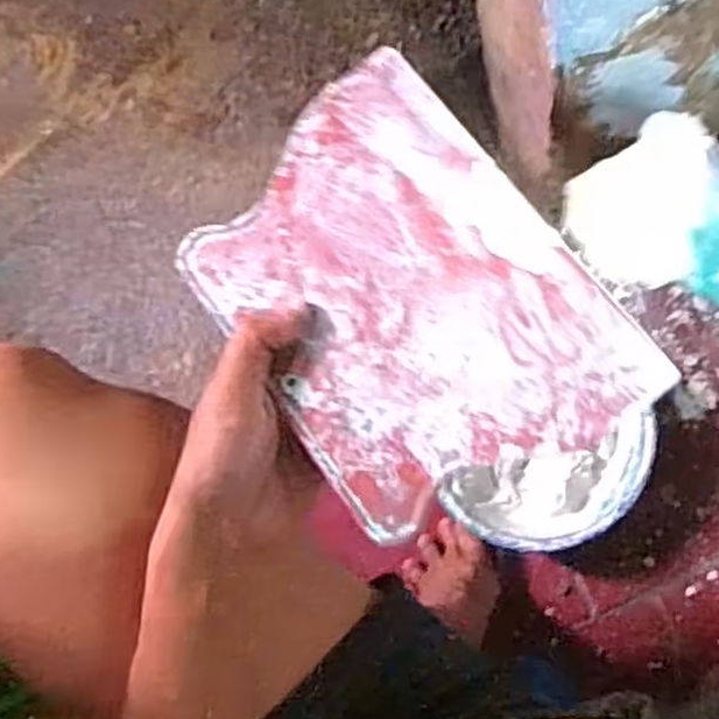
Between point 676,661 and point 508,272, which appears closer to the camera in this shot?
point 508,272

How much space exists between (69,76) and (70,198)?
145 millimetres

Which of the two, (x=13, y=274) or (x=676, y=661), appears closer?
(x=676, y=661)

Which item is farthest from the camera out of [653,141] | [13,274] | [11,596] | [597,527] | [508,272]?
[13,274]

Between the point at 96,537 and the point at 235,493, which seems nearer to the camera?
the point at 235,493

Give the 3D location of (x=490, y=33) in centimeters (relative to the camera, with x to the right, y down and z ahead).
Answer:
(10.2, -24.7, 65.0)

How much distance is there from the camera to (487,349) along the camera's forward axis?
363 mm

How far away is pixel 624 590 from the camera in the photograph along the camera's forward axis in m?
0.75

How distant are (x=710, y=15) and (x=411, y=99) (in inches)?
10.41

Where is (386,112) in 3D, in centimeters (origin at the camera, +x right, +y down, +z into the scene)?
(1.5, -11.6, 41.1)

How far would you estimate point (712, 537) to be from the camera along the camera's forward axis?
736 millimetres

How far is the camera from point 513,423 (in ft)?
1.15

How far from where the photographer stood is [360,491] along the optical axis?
0.37m

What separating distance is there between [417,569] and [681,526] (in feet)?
0.81

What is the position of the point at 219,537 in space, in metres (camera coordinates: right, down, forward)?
(-0.057, 0.077, 0.383)

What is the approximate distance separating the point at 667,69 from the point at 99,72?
60.7 centimetres

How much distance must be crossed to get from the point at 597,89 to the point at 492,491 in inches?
14.29

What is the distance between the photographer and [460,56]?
2.902ft

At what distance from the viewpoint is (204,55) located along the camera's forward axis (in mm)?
949

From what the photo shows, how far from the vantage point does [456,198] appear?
0.39 meters

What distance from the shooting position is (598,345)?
34.7cm

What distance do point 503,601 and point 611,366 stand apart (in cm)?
47.0

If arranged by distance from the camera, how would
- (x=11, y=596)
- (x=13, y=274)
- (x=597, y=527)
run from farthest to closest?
(x=13, y=274)
(x=597, y=527)
(x=11, y=596)
